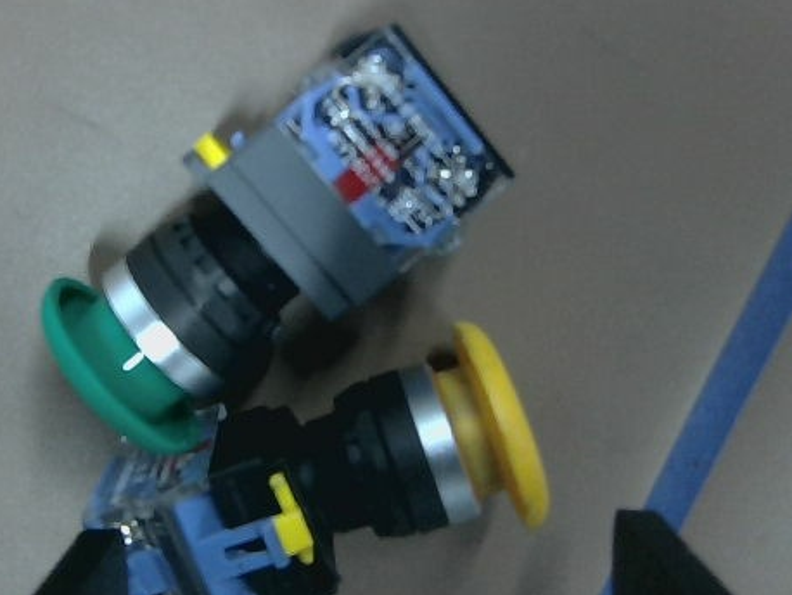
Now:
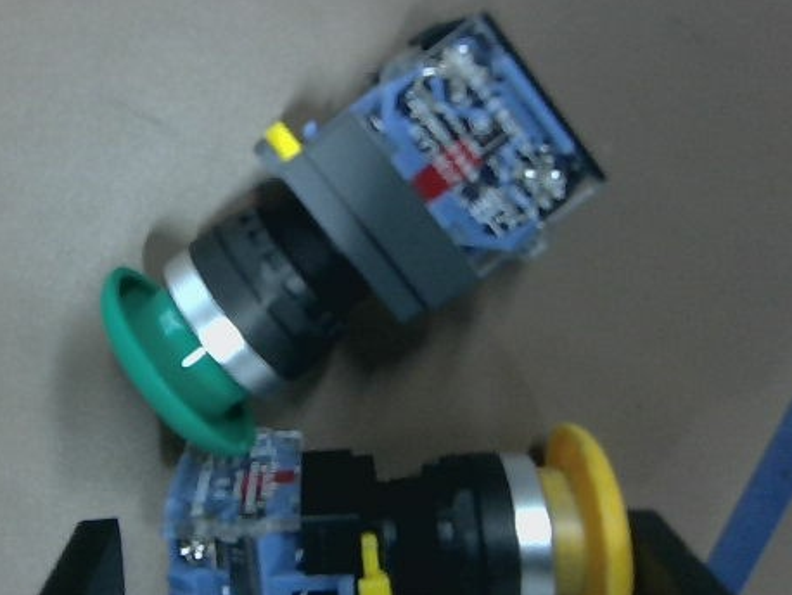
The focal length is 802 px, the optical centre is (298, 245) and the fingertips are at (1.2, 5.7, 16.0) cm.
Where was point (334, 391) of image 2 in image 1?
[274, 391]
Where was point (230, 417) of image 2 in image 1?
[172, 418]
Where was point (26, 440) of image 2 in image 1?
out of view
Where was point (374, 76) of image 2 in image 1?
[296, 86]
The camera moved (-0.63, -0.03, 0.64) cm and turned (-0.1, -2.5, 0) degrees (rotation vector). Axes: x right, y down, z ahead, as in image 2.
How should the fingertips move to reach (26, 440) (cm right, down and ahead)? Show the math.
Match in image 1: out of view, so can't triangulate
Estimated depth ≈ 16.7 cm
Right of the camera = (x − centre x) × depth / focal length = (26 − 298) × 16.7 / 802 = -5.7 cm
Down from the camera = (y − centre y) × depth / focal length = (440 − 245) × 16.7 / 802 = 4.1 cm
Offset = (right, down, depth) − fingertips = (-5.7, 4.1, 16.7) − (1.2, 5.7, 16.0) = (-6.9, -1.6, 0.7) cm
Would the fingertips close on that exact spot? no
